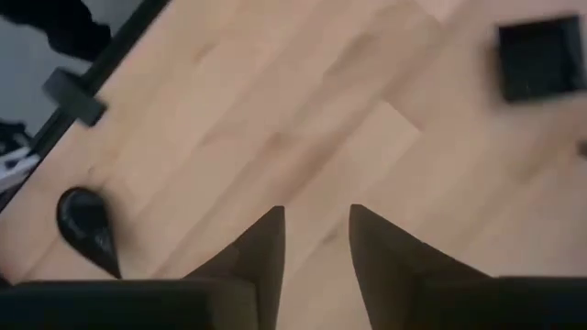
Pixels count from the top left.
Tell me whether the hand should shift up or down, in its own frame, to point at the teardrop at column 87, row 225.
Down.
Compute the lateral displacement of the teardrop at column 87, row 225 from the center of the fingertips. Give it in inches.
Left: 7.4 in.
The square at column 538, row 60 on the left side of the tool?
No.
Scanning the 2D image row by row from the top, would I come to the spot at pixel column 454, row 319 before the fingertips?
No.
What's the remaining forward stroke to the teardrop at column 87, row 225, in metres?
0.128 m.
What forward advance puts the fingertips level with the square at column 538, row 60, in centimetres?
15.3 cm.
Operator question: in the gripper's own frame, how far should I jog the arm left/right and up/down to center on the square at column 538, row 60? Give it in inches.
Right: 7.3 in, up: 2.1 in.
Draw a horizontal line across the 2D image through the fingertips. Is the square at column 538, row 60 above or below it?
Above.
